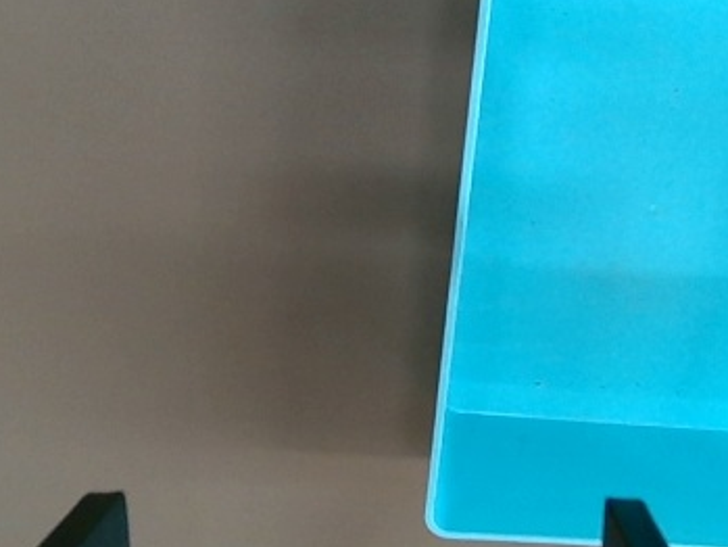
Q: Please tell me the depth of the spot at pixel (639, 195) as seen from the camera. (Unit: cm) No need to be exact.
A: 46
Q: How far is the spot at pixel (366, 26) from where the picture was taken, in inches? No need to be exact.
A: 17
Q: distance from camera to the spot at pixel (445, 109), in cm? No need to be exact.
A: 44
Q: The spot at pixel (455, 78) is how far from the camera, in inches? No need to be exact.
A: 17
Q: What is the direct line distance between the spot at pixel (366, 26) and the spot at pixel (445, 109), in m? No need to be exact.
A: 0.06
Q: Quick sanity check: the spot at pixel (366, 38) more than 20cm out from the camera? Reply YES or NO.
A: YES
